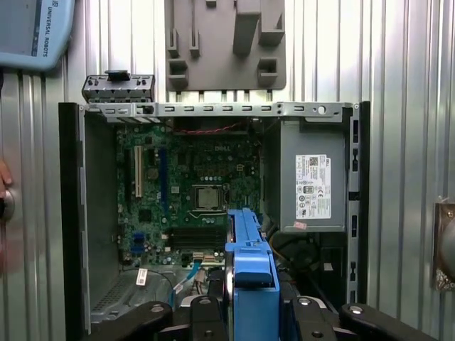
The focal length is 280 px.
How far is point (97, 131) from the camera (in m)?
0.382
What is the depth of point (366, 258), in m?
0.329
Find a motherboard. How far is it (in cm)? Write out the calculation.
Location: (180, 180)
Opposite edges: (118, 195), (259, 195)
Size in the image = 259 - 118 = 141 px
Physical size ≈ 24.3 cm
Depth = focal length * physical size / size in the image = 280 * 24.3 / 141 = 48.3 cm
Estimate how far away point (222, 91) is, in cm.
48.9
